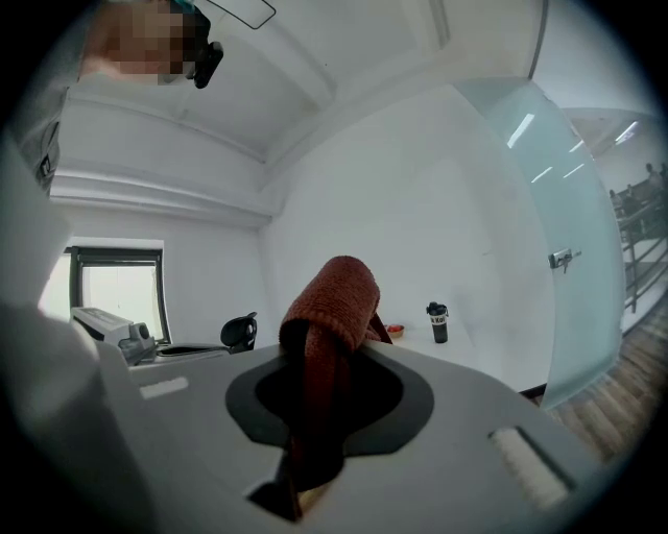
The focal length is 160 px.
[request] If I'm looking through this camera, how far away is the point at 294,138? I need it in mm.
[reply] Maybe 1629 mm.
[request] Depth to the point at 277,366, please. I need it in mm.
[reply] Close to 64 mm.
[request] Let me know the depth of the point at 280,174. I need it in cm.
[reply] The camera is 173.5 cm from the point at 280,174.
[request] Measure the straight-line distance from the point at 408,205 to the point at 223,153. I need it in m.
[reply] Best guess: 2.349 m.
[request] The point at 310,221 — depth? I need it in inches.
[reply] The camera is 56.9 in from the point at 310,221.
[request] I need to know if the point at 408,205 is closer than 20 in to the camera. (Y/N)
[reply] N.
